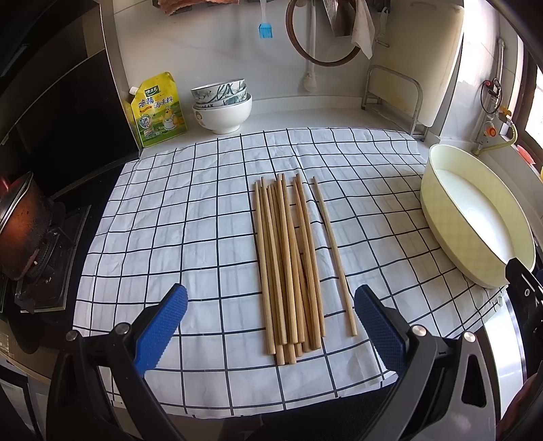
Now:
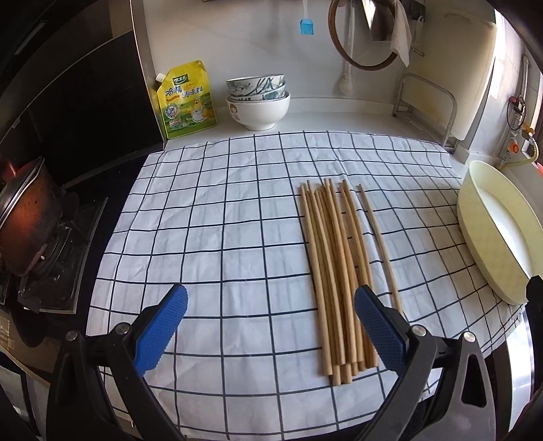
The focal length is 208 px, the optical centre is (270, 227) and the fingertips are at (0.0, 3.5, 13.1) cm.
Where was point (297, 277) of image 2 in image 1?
[245, 264]
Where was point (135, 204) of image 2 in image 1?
[113, 209]
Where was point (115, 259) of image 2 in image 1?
[96, 258]
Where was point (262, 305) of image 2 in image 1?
[213, 290]
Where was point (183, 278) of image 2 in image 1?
[150, 270]
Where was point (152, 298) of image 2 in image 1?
[125, 288]
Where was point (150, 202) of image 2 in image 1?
[126, 206]
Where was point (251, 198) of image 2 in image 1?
[210, 197]
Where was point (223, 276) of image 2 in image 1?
[182, 266]
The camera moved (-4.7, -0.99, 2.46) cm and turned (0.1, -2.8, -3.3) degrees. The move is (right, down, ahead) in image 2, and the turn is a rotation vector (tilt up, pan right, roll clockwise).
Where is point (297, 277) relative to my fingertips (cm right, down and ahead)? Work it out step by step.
Same point in image 1: (245, 264)
Lens distortion: small
With the camera's turn undone = (245, 264) rotated by (-0.1, 2.8, 3.3) degrees = (253, 263)
Disparity in x = 253 − 297 = -44 px
Pixels from centre = 253 − 270 = -17 px
Depth = (focal length × move right − pixels from centre × move ahead) / disparity = (208 × (-4.7) − (-17) × 2.46) / (-44) = (-977.6 − (-41.82)) / (-44) = -935.78 / (-44) = 21.3 cm
Right of the camera = (x − centre x) × depth / focal length = (297 − 270) × 21.3 / 208 = 2.8 cm
Down from the camera = (y − centre y) × depth / focal length = (277 − 227) × 21.3 / 208 = 5.1 cm
From the fingertips = (right, down, depth) − fingertips = (2.8, 5.1, 21.3) − (0.0, 3.5, 13.1) = (2.8, 1.6, 8.2) cm
If I closed now, would that point be between the fingertips? no
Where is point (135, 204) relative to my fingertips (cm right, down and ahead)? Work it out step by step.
Same point in image 1: (113, 209)
Lens distortion: too large to triangulate
Estimated depth ≈ 27.7 cm
Right of the camera ≈ -21.4 cm
Down from the camera ≈ -3.6 cm
From the fingertips = (right, down, depth) − fingertips = (-21.4, -3.6, 27.7) − (0.0, 3.5, 13.1) = (-21.4, -7.1, 14.6) cm
If I closed now, would that point be between the fingertips? no
